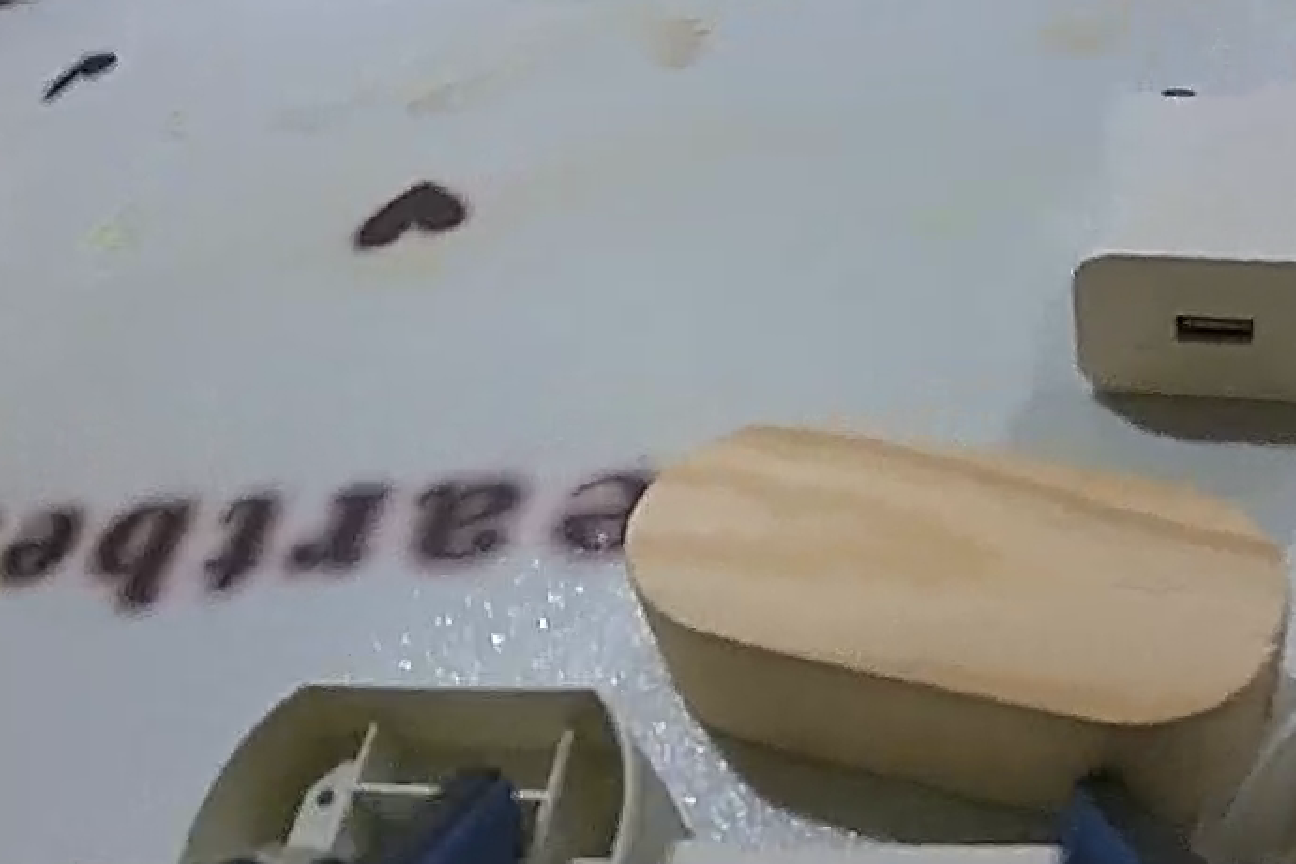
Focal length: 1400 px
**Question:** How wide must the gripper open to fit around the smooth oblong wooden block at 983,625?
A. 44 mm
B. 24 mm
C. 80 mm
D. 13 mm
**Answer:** A. 44 mm

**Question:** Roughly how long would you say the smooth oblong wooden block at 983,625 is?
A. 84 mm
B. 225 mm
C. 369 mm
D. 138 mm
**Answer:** A. 84 mm

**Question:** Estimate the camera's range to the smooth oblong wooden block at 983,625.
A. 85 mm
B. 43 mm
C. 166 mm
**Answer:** C. 166 mm

